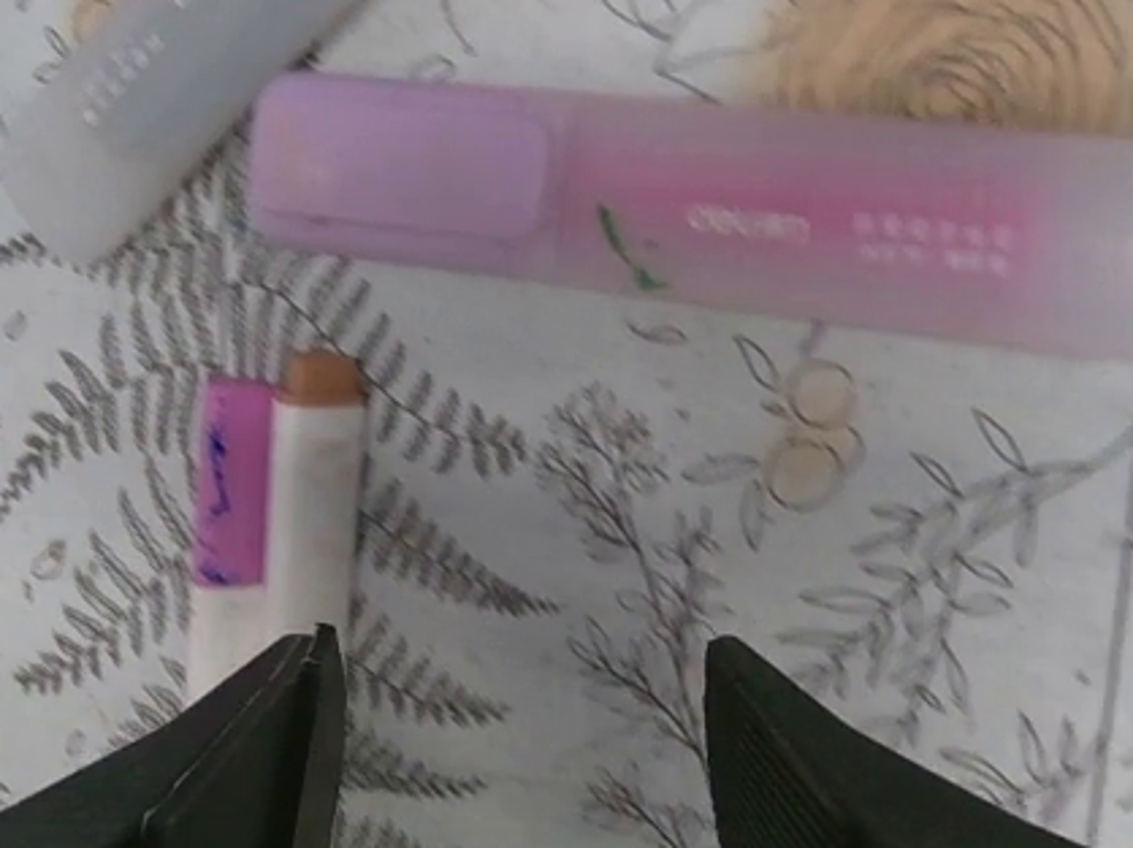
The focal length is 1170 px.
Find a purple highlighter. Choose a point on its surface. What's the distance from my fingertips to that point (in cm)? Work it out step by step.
Where the fingertips would meet: pixel (516, 650), depth ≈ 14.9 cm
Purple highlighter: pixel (939, 231), depth ≈ 12.7 cm
Ahead = object depth − fingertip depth = 12.7 − 14.9 = -2.2 cm
Right of the fingertips ≈ 4.6 cm
Down from the fingertips ≈ -4.8 cm
Distance = √(ahead² + right² + down²) = √((-2.2)² + 4.6² + (-4.8)²) = 7.0 cm
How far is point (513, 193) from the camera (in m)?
0.14
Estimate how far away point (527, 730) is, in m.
0.17
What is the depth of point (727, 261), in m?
0.14
